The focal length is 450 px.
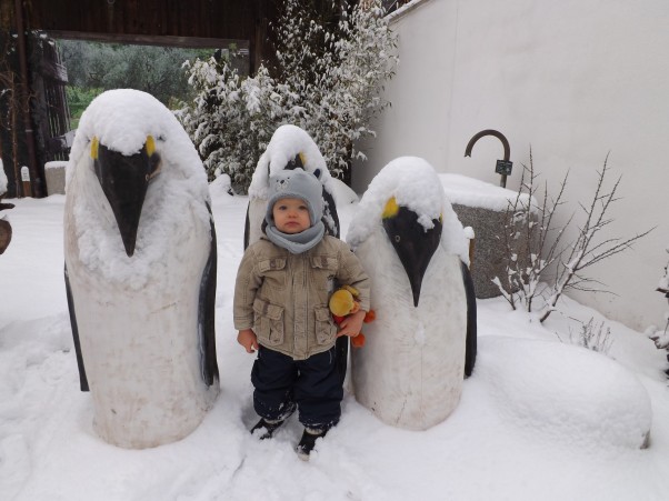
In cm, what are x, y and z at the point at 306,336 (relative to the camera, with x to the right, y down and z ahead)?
(-11, 33, 172)

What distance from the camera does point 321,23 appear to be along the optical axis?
280 inches

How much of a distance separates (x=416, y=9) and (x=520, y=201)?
161 inches

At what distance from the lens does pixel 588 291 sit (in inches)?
136

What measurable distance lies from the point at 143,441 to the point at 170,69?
16.3 metres

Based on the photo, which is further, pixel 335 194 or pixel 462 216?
pixel 462 216

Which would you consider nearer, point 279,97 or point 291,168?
point 291,168

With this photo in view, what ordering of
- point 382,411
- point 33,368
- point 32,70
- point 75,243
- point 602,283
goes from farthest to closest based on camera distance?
point 32,70
point 602,283
point 33,368
point 382,411
point 75,243

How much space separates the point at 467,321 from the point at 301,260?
77 cm

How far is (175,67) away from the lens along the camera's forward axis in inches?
610

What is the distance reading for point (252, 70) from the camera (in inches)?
302

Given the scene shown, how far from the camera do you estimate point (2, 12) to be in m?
6.47

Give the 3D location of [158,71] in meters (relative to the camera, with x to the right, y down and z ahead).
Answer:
(-6.09, -6.19, 15.64)

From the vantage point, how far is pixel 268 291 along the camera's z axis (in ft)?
5.67

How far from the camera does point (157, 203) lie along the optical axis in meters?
1.59

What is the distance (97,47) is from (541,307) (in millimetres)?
16493

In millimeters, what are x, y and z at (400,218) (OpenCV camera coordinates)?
(237, -115, 1619)

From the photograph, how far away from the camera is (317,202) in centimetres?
165

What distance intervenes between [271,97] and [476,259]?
14.8ft

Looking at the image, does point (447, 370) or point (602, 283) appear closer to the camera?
point (447, 370)

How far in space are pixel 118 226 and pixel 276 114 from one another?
18.8 feet

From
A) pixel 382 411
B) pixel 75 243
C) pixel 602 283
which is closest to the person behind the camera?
pixel 75 243

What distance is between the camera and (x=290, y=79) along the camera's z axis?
723 centimetres
